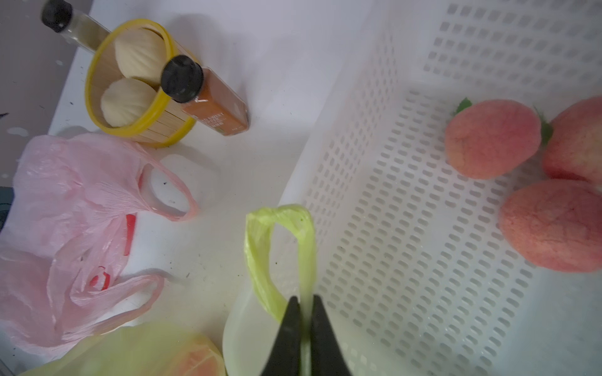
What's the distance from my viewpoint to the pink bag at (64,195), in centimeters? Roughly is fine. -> About 38 cm
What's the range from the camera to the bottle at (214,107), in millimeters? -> About 239 mm
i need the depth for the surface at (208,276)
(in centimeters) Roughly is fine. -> About 29 cm
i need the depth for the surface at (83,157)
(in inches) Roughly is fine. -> About 14 in
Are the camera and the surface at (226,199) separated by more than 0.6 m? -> No
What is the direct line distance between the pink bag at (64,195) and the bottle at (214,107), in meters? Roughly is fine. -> About 0.37 m
